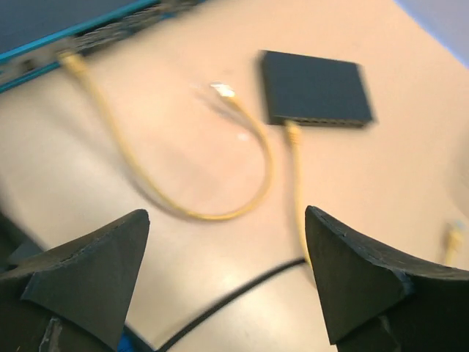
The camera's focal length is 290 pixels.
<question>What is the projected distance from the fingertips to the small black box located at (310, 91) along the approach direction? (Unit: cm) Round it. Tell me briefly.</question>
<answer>Something like 26 centimetres.</answer>
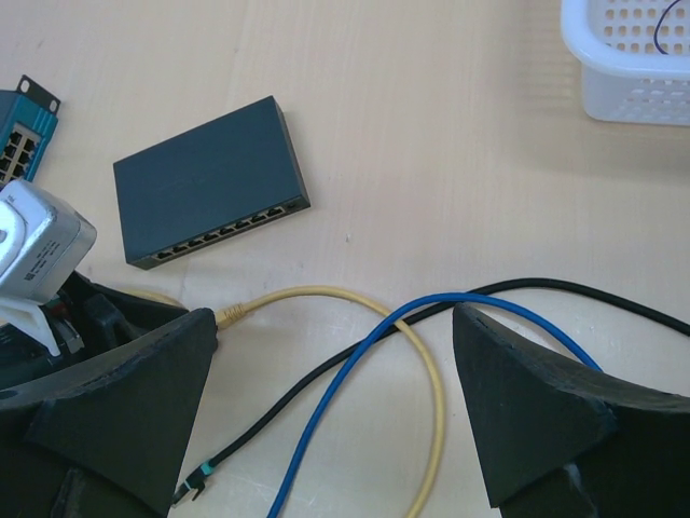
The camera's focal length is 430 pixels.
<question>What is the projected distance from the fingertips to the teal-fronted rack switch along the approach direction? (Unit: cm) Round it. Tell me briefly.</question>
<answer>Something like 30 centimetres.</answer>
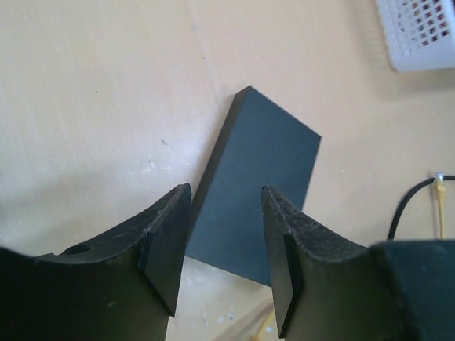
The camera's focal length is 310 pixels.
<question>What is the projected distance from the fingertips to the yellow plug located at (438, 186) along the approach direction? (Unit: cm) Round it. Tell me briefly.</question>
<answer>Something like 17 centimetres.</answer>
